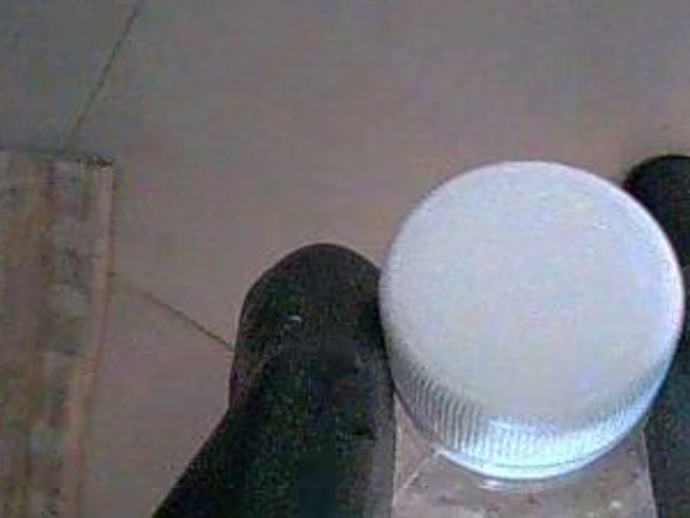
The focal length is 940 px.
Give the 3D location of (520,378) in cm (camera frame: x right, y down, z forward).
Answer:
(1.5, 1.0, 8.0)

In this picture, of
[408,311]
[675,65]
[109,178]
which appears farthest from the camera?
[109,178]

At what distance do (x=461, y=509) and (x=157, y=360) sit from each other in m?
0.631

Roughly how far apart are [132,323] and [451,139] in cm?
27.9

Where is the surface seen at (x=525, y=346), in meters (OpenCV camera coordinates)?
(0.016, 0.008, 0.081)

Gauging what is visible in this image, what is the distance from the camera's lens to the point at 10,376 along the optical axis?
2.465 ft

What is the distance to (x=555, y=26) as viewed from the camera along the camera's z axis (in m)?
0.621

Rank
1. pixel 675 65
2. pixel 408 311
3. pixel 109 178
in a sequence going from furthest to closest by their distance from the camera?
1. pixel 109 178
2. pixel 675 65
3. pixel 408 311

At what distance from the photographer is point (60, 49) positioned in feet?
2.342

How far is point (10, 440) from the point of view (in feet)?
2.489

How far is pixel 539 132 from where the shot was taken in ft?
2.074

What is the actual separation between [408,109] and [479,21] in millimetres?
77

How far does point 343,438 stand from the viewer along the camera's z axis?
7.1 centimetres

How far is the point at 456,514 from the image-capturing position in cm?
11.9

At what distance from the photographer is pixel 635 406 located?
0.082m

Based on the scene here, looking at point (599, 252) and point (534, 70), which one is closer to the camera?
point (599, 252)

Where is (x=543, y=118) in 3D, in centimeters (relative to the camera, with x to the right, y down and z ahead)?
(13.6, -9.6, 63.0)

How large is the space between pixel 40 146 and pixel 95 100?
55 millimetres

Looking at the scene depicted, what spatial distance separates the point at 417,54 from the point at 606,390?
1.935 ft

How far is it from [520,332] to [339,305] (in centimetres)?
1.7

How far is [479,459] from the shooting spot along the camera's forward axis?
87mm

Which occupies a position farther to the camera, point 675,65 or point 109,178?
point 109,178

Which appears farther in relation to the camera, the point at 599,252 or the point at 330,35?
the point at 330,35
